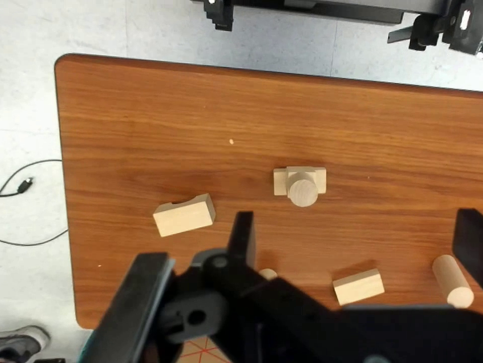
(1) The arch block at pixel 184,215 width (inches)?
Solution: 1.4 inches, roughly.
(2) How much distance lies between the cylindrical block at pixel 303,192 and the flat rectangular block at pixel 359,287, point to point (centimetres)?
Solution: I get 20.2 centimetres.
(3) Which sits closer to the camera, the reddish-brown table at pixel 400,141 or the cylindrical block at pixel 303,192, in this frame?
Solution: The cylindrical block is closer.
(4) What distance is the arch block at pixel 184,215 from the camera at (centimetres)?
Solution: About 42.7 centimetres.
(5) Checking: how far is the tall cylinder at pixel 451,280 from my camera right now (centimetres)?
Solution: Close to 50.0 centimetres.
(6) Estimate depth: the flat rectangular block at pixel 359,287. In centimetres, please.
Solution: I'd estimate 51.8 centimetres.
